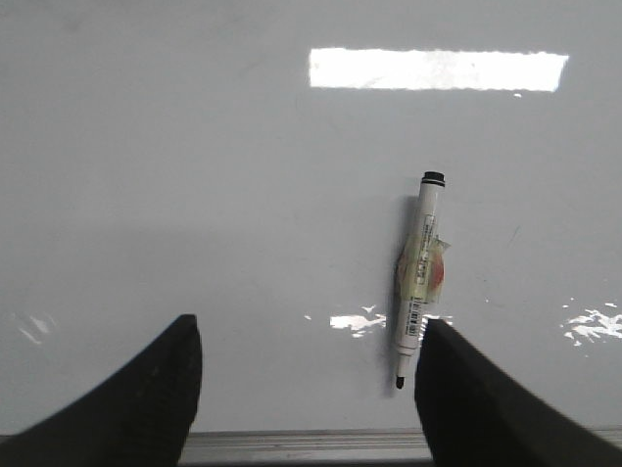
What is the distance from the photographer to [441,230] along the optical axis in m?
0.338

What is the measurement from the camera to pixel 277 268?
0.327 metres

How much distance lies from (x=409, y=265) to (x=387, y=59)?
5.91 inches

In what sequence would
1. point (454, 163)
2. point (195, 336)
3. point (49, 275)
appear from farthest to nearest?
point (454, 163) → point (49, 275) → point (195, 336)

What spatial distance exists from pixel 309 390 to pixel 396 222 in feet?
0.415

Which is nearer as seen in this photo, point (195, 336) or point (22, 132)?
point (195, 336)

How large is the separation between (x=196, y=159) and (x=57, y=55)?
117 millimetres

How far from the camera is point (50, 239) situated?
0.318 m

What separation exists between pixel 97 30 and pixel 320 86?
0.158 m

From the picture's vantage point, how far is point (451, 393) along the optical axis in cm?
9.4

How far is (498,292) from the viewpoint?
33.8cm

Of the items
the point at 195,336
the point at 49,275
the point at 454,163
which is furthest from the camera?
the point at 454,163

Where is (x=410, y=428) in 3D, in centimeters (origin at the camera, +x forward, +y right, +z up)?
(32.5, 6.6, -12.8)

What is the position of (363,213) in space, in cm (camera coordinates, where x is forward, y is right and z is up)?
(33.5, 3.7, 1.4)

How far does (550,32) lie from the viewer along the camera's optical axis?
353 mm

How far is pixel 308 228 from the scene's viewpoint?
1.086 feet

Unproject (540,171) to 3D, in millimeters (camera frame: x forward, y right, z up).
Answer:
(347, 164, 44)

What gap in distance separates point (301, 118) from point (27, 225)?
0.193 metres

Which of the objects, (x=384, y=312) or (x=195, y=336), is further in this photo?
(x=384, y=312)

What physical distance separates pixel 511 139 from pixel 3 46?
1.174 feet

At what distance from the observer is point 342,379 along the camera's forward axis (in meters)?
0.325

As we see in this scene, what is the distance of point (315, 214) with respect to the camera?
332mm

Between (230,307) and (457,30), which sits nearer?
(230,307)
